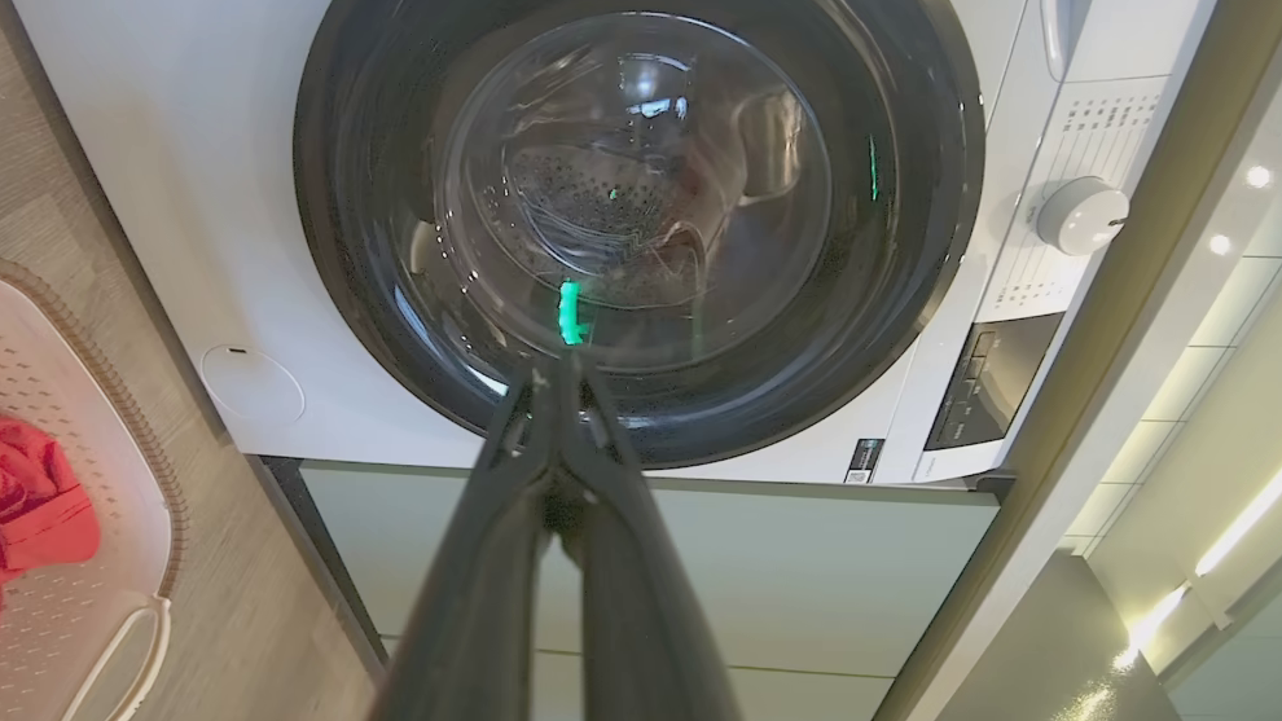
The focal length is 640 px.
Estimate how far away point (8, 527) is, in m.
0.391
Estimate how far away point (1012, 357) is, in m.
0.500
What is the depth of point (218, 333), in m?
0.605
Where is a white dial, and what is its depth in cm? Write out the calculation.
Pixel: (1079, 214)
Edges: (1059, 248), (1103, 180)
Size in pixels = sqrt((1103 - 1059)^2 + (248 - 180)^2) = 81 px
True size: about 5.0 cm
Distance = focal length * true size / size in pixels = 640 * 5.0 / 81 = 39.5 cm
